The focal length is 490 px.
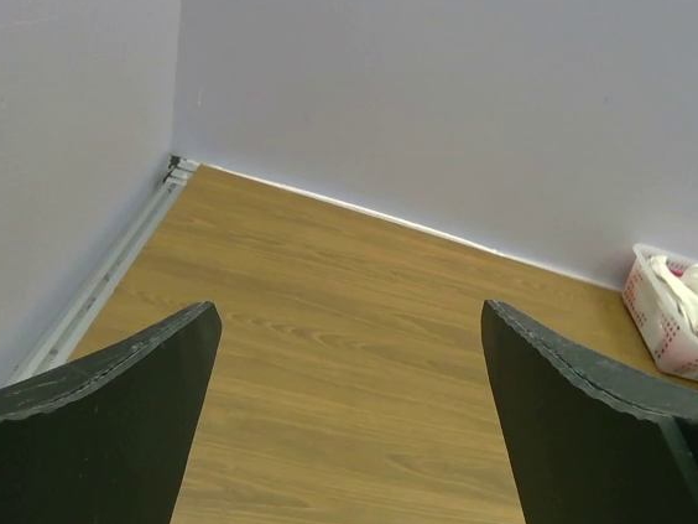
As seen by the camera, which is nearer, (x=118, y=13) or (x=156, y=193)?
(x=118, y=13)

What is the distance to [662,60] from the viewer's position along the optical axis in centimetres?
68.5

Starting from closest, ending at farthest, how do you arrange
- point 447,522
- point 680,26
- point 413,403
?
point 447,522, point 413,403, point 680,26

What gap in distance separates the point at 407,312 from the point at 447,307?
2.95 inches

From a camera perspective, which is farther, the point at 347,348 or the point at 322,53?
the point at 322,53

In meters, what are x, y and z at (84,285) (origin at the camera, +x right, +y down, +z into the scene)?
(-0.322, 0.029, 0.600)

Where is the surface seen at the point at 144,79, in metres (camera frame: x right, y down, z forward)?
(-0.272, -0.242, 0.649)

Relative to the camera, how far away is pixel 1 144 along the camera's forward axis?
403 millimetres

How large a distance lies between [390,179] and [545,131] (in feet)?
0.875

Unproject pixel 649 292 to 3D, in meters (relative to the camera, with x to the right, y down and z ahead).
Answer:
(0.523, 0.054, 0.817)

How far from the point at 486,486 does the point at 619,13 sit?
0.649m

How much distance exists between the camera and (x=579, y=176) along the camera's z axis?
815 mm

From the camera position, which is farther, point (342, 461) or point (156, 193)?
point (156, 193)

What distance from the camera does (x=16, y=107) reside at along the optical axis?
16.08 inches

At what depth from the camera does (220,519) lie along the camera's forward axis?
1.440 ft

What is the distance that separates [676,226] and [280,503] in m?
0.830

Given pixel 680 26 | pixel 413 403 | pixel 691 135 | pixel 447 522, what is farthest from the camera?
pixel 691 135

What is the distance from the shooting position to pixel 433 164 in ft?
2.708

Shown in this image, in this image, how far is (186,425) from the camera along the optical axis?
12.5cm

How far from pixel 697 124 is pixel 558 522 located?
0.870 metres

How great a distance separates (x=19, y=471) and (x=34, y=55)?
0.455 meters

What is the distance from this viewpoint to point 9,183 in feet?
1.405

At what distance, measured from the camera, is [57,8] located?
0.423 metres
